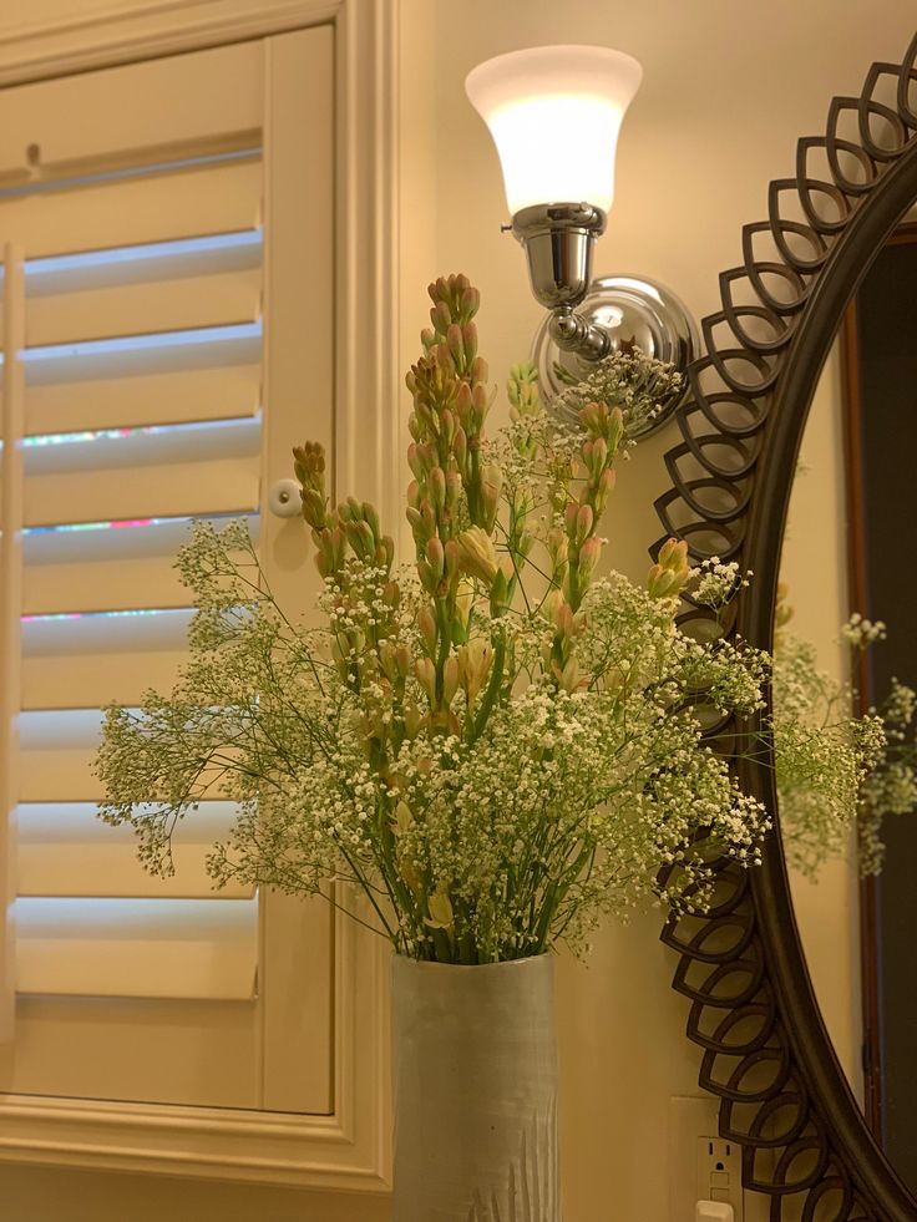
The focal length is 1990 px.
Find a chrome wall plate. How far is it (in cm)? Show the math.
Location: (624, 329)
Endpoints: (532, 350), (693, 320)
Size in the image = sqrt((693 - 532)**2 + (350 - 320)**2) = 164 px
True size ~ 12.7 cm
Distance = focal length * true size / size in the image = 1990 * 12.7 / 164 = 154.1 cm
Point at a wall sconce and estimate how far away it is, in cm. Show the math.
Location: (573, 207)
Endpoints: (532, 50), (648, 431)
Size in the image = sqrt((648 - 532)**2 + (431 - 50)**2) = 398 px
True size ~ 29.4 cm
Distance = focal length * true size / size in the image = 1990 * 29.4 / 398 = 147.0 cm
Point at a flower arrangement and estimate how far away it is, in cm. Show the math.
Location: (456, 684)
Endpoints: (152, 868), (680, 544)
Size in the image = sqrt((680 - 152)**2 + (868 - 544)**2) = 619 px
True size ~ 42.1 cm
Distance = focal length * true size / size in the image = 1990 * 42.1 / 619 = 135.3 cm
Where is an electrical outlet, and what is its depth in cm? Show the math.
Location: (719, 1172)
Endpoints: (712, 1137), (736, 1221)
Size in the image = sqrt((736 - 712)**2 + (1221 - 1137)**2) = 87 px
True size ~ 6.5 cm
Distance = focal length * true size / size in the image = 1990 * 6.5 / 87 = 148.7 cm
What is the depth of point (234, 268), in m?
1.661
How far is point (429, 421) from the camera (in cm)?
134.8
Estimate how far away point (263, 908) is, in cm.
158.2
